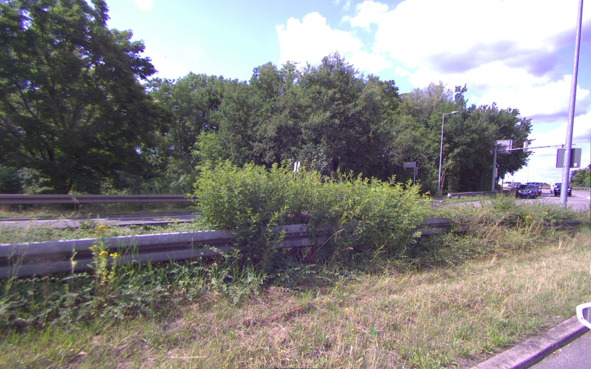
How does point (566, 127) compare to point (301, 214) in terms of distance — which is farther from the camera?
point (566, 127)

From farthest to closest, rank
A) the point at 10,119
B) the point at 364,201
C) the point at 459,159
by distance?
the point at 459,159 > the point at 10,119 > the point at 364,201

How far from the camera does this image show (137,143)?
1580 cm

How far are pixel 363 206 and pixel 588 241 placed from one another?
6907mm

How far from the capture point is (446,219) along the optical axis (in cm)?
580

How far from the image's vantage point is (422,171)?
107 ft

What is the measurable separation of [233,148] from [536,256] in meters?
21.3

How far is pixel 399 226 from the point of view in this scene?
4.59 meters

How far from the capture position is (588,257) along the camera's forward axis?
5.85m

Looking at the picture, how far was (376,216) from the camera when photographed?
4.52 meters

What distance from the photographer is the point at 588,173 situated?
70244mm

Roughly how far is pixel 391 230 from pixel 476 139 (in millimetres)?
36152

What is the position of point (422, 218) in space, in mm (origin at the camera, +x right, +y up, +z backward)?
(2193, -543, -5335)

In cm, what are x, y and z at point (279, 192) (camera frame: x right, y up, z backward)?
(-23, -7, -399)

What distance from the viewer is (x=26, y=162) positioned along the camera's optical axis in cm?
1239

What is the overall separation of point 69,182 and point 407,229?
16.6m

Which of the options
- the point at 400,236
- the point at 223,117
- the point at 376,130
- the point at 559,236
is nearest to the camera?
the point at 400,236

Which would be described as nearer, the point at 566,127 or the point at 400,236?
the point at 400,236

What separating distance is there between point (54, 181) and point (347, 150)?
19685 millimetres

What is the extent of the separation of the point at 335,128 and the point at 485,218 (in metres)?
18.8

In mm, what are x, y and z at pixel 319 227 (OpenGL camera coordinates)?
(309, -551, -4292)

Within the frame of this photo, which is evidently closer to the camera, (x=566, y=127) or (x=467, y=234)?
(x=467, y=234)

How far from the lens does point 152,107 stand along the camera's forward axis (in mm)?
14977
